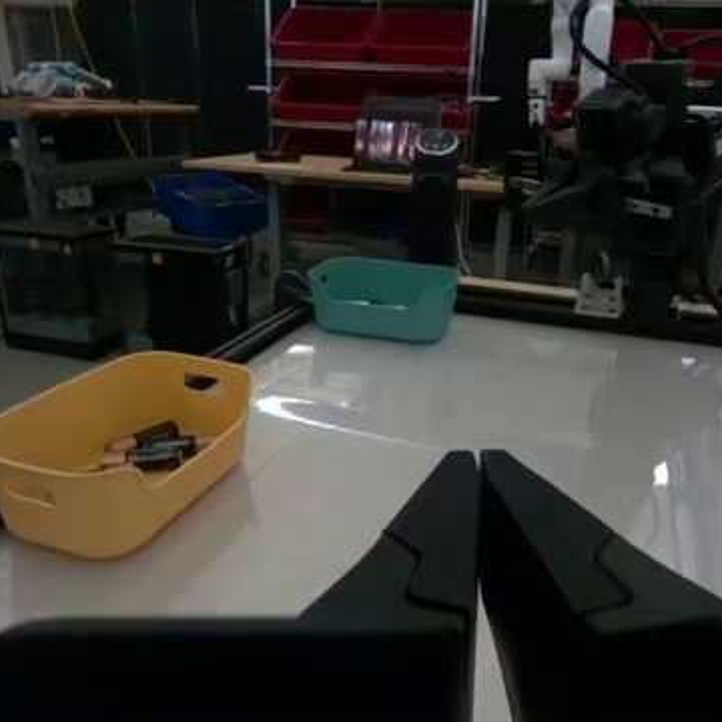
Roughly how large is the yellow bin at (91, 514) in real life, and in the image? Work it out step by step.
True size ≈ 15.6 cm
Opposite edges: (2, 513), (251, 392)
Apparent size = √((251 - 2)² + (513 - 392)²) = 277 px
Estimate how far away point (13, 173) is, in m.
3.414
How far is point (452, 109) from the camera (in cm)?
345.9
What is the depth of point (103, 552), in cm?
33.8
